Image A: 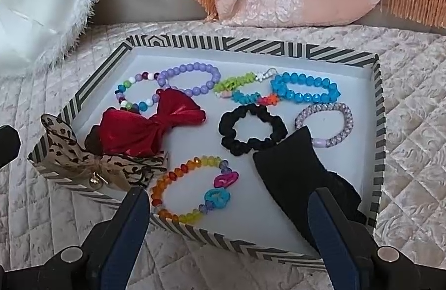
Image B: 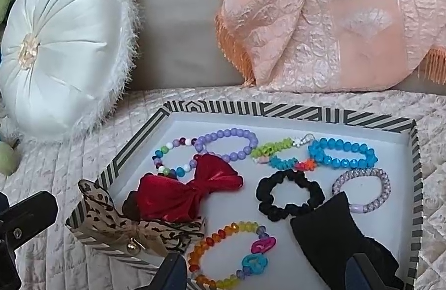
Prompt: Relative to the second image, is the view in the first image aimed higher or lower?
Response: Lower

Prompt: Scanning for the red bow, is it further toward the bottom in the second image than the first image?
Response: Yes

